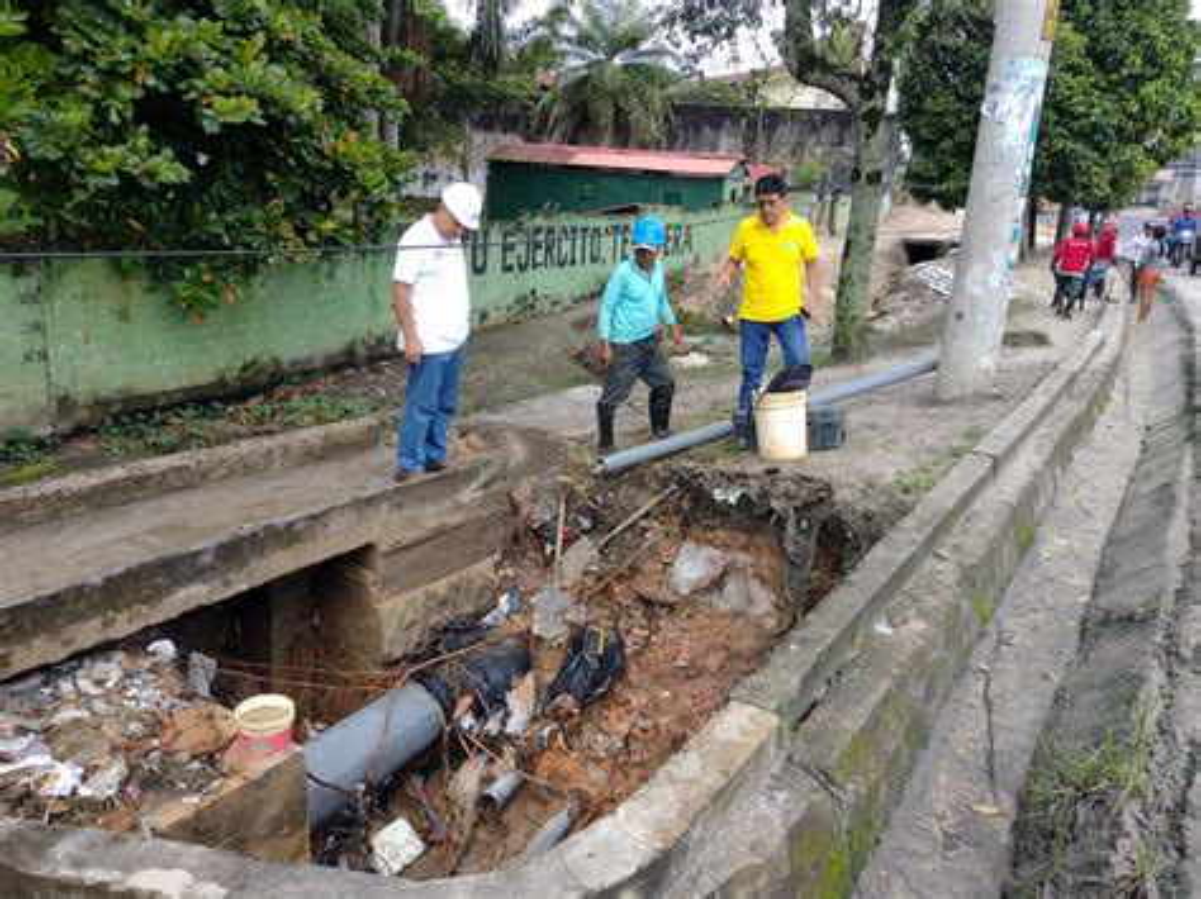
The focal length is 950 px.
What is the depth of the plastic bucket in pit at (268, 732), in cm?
337.1
